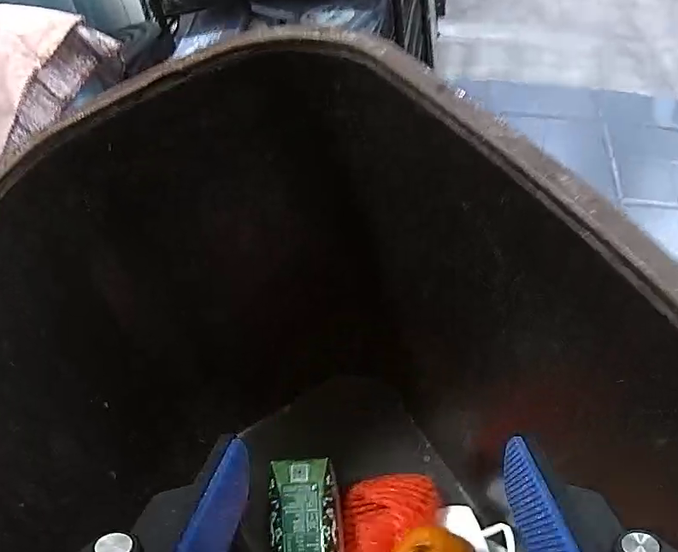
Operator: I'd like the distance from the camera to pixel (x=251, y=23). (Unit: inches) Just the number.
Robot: 26.5
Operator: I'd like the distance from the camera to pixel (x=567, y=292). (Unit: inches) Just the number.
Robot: 6.2
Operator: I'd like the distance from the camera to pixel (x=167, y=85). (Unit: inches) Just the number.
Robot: 9.1
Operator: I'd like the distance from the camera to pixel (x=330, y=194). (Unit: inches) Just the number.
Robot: 11.3
